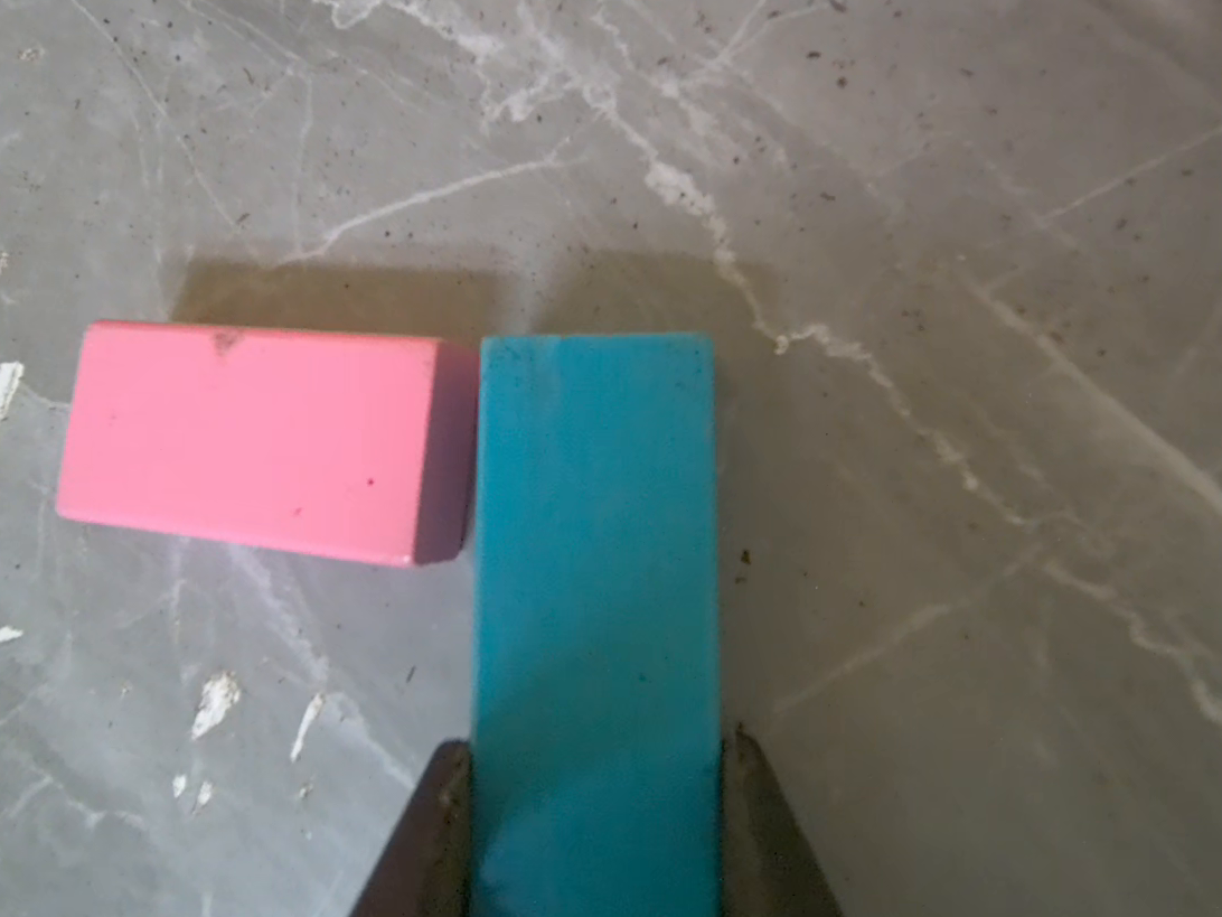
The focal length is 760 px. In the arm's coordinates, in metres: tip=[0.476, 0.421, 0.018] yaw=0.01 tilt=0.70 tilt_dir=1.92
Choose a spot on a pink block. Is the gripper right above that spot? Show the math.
Pink block: at (257, 442)
Where the gripper would land: (586, 785)
Error right in the picture ≈ -0.045 m
Error up in the picture ≈ 0.039 m
Picture right, in the arm's axes = (cos(yaw), sin(yaw)) = (cos(0.01), sin(0.01)) = (1.000, 0.010)
Picture up, in the arm's axes = (-sin(yaw), cos(yaw)) = (-0.010, 1.000)
Move = error right × picture right + error up × picture up = -0.045 × (1.000, 0.010) + 0.039 × (-0.010, 1.000) = (-0.045, 0.039) m
New position = tip + move = (0.476, 0.421) + (-0.045, 0.039) = (0.431, 0.460) m
Distance to move = √((-0.045)² + 0.039²) = 0.060 m
Lined up (within 0.02 m)? 0.060 ≥ 0.02, so no
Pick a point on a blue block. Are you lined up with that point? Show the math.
Blue block: at (597, 609)
Where the gripper would land: (586, 785)
Error right in the picture ≈ 0.004 m
Error up in the picture ≈ 0.021 m
Picture right, in the arm's axes = (cos(yaw), sin(yaw)) = (cos(0.01), sin(0.01)) = (1.000, 0.010)
Picture up, in the arm's axes = (-sin(yaw), cos(yaw)) = (-0.010, 1.000)
Move = error right × picture right + error up × picture up = 0.004 × (1.000, 0.010) + 0.021 × (-0.010, 1.000) = (0.004, 0.021) m
New position = tip + move = (0.476, 0.421) + (0.004, 0.021) = (0.480, 0.442) m
Distance to move = √(0.004² + 0.021²) = 0.021 m
Lined up (within 0.02 m)? 0.021 ≥ 0.02, so no
